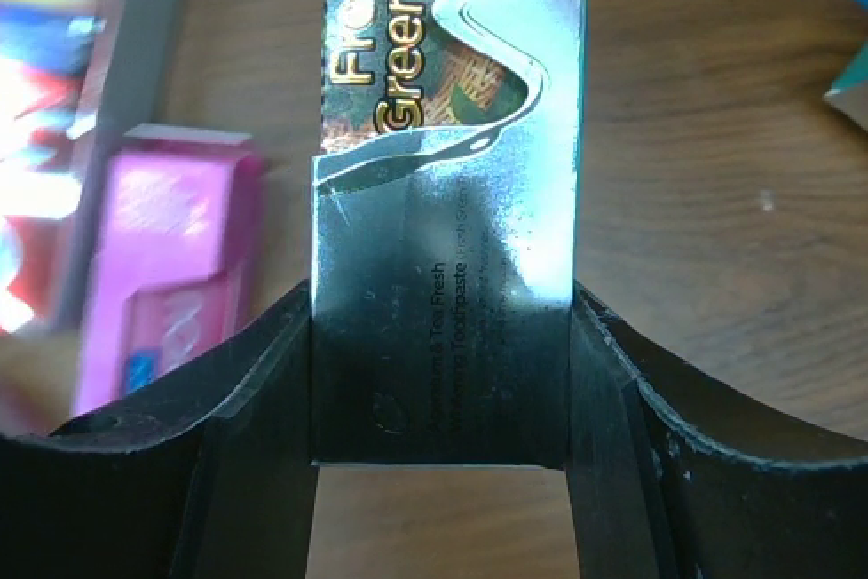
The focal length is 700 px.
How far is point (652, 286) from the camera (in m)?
0.25
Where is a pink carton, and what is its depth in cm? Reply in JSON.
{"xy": [180, 231], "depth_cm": 20.8}
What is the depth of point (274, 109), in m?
0.24
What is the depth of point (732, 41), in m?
0.25
